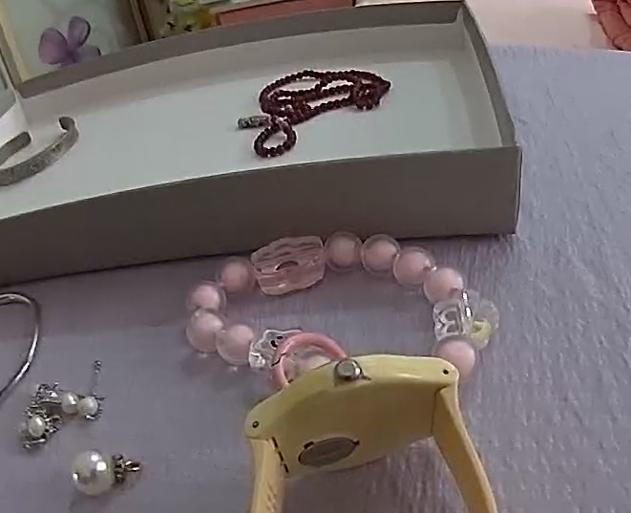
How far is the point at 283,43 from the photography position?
0.364 metres

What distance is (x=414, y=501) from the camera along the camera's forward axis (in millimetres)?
128

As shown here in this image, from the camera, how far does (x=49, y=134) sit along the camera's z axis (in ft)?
1.223

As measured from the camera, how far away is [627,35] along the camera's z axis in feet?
3.588

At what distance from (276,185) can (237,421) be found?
3.04 inches

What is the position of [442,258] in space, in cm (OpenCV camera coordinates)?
(4.2, 0.0, 19.5)

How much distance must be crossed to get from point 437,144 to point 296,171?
3.59 inches

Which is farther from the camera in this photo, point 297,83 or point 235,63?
point 235,63

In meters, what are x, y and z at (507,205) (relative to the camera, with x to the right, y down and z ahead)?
(0.062, -0.018, 0.188)

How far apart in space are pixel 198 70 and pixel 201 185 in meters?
0.212

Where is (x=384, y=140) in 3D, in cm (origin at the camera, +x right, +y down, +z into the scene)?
(3.0, -5.3, 26.3)

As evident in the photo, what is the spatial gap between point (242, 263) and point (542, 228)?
10.5cm

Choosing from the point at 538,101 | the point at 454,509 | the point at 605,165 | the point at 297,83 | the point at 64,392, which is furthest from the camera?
the point at 297,83

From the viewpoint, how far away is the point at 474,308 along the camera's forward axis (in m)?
0.165

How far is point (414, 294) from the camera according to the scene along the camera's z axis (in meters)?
0.183

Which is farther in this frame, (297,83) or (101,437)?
(297,83)

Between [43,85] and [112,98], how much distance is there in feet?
0.213

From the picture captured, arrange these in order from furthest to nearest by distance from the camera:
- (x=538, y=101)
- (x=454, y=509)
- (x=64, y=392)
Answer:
(x=538, y=101) > (x=64, y=392) > (x=454, y=509)

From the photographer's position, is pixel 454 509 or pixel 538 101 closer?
pixel 454 509

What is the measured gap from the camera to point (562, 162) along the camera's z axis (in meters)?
0.233

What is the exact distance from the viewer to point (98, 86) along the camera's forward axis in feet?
1.280

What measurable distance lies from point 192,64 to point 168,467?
297 mm

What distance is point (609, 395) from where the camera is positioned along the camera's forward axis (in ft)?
0.461
